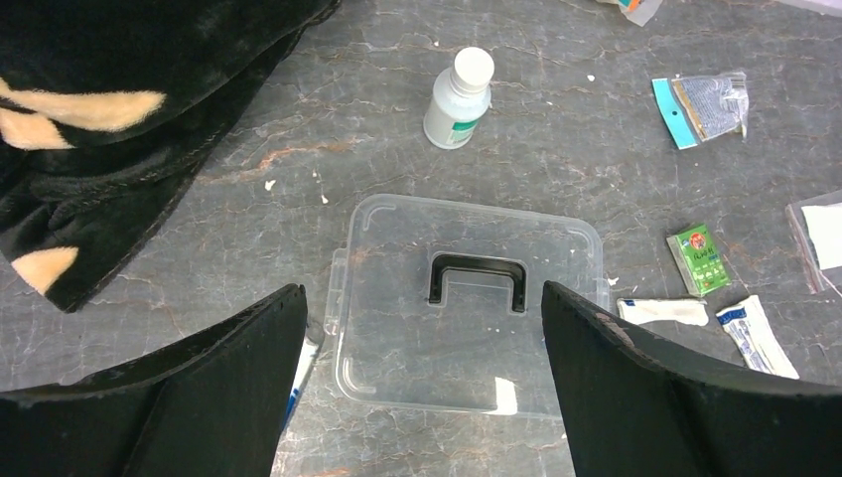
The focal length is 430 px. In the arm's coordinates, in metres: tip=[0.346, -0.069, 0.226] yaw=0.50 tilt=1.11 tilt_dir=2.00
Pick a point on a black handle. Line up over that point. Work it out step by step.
Black handle: at (446, 262)
Going straight down, the gripper lands at: (389, 320)
Offset right in the picture ~ 0.045 m
Offset up in the picture ~ 0.044 m
Picture right, in the arm's axes = (cos(yaw), sin(yaw)) = (cos(0.50), sin(0.50)) = (0.878, 0.479)
Picture up, in the arm's axes = (-sin(yaw), cos(yaw)) = (-0.479, 0.878)
Move = offset right * picture right + offset up * picture up = 0.045 * (0.878, 0.479) + 0.044 * (-0.479, 0.878) = (0.018, 0.060) m
Target = tip + move = (0.346, -0.069) + (0.018, 0.060) = (0.364, -0.009) m
Distance to move = sqrt(0.018**2 + 0.060**2) = 0.063 m
Lined up already (within 0.02 m)? 0.063 >= 0.02, so no
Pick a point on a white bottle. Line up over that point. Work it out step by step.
White bottle: at (460, 101)
Going straight down, the gripper lands at: (389, 320)
Offset right in the picture ~ 0.047 m
Offset up in the picture ~ 0.158 m
Picture right, in the arm's axes = (cos(yaw), sin(yaw)) = (cos(0.50), sin(0.50)) = (0.878, 0.479)
Picture up, in the arm's axes = (-sin(yaw), cos(yaw)) = (-0.479, 0.878)
Move = offset right * picture right + offset up * picture up = 0.047 * (0.878, 0.479) + 0.158 * (-0.479, 0.878) = (-0.034, 0.161) m
Target = tip + move = (0.346, -0.069) + (-0.034, 0.161) = (0.312, 0.092) m
Distance to move = sqrt((-0.034)**2 + 0.161**2) = 0.165 m
Lined up already (within 0.02 m)? 0.165 >= 0.02, so no
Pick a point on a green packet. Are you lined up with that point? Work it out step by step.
Green packet: at (706, 277)
Going straight down, the gripper lands at: (389, 320)
Offset right in the picture ~ 0.282 m
Offset up in the picture ~ 0.035 m
Picture right, in the arm's axes = (cos(yaw), sin(yaw)) = (cos(0.50), sin(0.50)) = (0.878, 0.479)
Picture up, in the arm's axes = (-sin(yaw), cos(yaw)) = (-0.479, 0.878)
Move = offset right * picture right + offset up * picture up = 0.282 * (0.878, 0.479) + 0.035 * (-0.479, 0.878) = (0.231, 0.166) m
Target = tip + move = (0.346, -0.069) + (0.231, 0.166) = (0.577, 0.097) m
Distance to move = sqrt(0.231**2 + 0.166**2) = 0.284 m
Lined up (within 0.02 m)? 0.284 >= 0.02, so no
